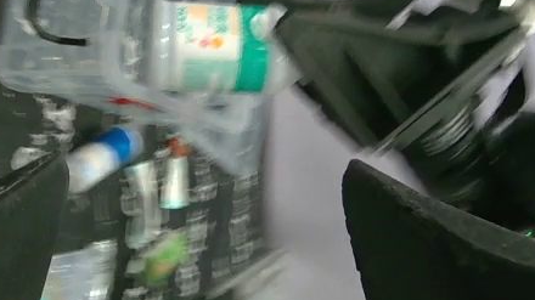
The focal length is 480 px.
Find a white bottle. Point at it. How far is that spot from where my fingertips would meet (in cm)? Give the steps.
Where the fingertips would meet: pixel (201, 167), depth ≈ 14.9 cm
White bottle: pixel (209, 47), depth ≈ 21.9 cm
Forward = object depth − fingertip depth = 21.9 − 14.9 = 7.0 cm
Right of the fingertips ≈ 0.3 cm
Down from the fingertips ≈ -4.6 cm
Straight-line distance = √(forward² + right² + down²) = √(7.0² + 0.3² + (-4.6)²) = 8.4 cm
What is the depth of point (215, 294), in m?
0.674
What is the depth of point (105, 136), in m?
0.443
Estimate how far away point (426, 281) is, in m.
0.090
